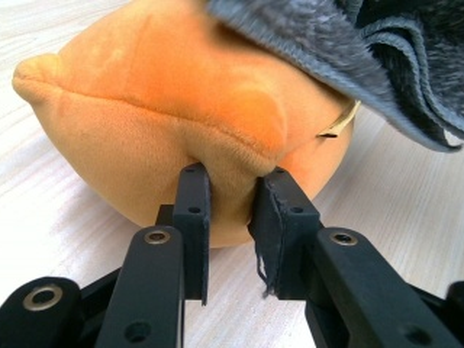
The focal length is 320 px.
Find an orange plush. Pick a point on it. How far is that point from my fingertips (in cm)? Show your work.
Where the fingertips would meet: pixel (231, 195), depth ~ 11.4 cm
Orange plush: pixel (158, 96), depth ~ 9.5 cm
Ahead = object depth - fingertip depth = 9.5 - 11.4 = -1.9 cm
Right of the fingertips ~ -2.3 cm
Down from the fingertips ~ -3.1 cm
Total distance = sqrt(ahead**2 + right**2 + down**2) = sqrt((-1.9)**2 + (-2.3)**2 + (-3.1)**2) = 4.3 cm
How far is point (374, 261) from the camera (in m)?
0.063
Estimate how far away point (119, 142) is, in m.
0.097
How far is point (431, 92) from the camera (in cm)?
13.1
